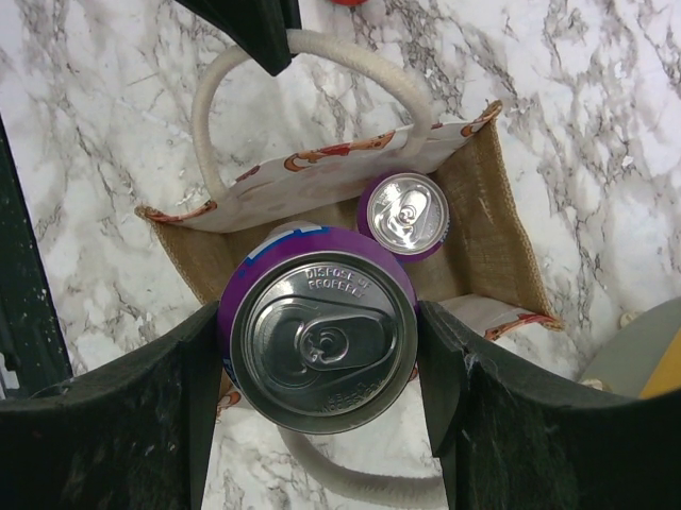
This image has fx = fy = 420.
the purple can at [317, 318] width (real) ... 59 millimetres
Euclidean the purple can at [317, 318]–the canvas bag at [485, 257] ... 218 millimetres
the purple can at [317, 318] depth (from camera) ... 119 millimetres
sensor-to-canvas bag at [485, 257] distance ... 306 millimetres
